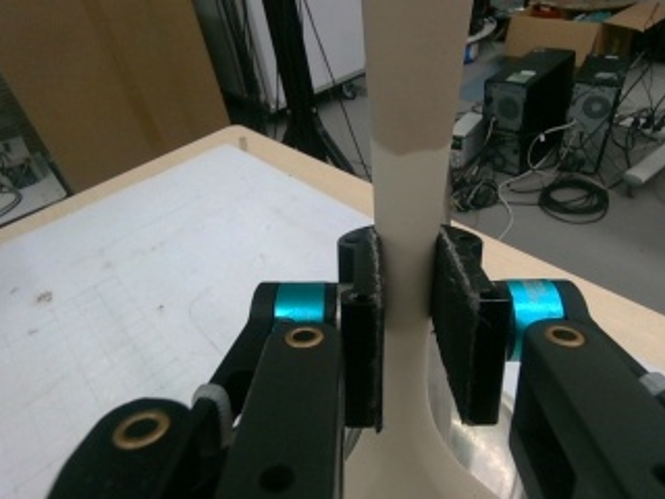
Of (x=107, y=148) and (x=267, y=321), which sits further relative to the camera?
(x=107, y=148)

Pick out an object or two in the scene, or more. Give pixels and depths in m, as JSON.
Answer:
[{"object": "pale wooden spatula", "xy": [416, 156], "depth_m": 0.088}]

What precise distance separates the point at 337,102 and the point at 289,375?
2.60m

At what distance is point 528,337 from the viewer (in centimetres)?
6.7

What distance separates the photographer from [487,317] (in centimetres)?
7.4

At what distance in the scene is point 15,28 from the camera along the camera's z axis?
1605 mm

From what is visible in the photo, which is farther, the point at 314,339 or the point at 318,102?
the point at 318,102

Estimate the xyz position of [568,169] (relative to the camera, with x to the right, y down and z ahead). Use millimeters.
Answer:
(881, -299, 1631)

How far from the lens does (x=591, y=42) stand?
6.683ft

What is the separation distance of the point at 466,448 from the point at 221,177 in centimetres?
52.2

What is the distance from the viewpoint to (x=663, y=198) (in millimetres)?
1442

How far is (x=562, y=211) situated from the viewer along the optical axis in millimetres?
1480

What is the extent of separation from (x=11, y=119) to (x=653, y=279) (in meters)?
2.73

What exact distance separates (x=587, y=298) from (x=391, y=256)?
36.5cm

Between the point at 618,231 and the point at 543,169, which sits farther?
the point at 543,169

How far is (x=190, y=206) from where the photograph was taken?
640 mm

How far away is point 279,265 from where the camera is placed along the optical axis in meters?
0.51

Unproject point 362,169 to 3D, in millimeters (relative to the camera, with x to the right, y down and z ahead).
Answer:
(132, -344, 1939)
